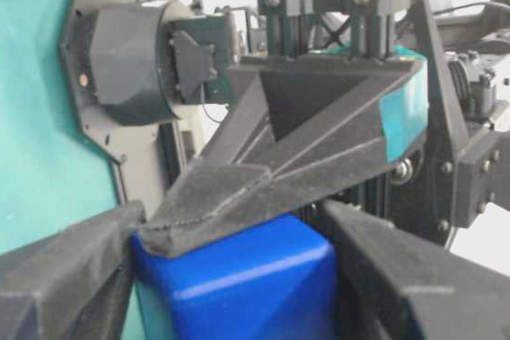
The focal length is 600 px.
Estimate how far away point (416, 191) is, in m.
0.204
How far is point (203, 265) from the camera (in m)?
0.126
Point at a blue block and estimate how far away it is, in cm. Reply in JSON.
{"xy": [239, 311], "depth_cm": 12.3}
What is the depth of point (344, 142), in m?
0.149
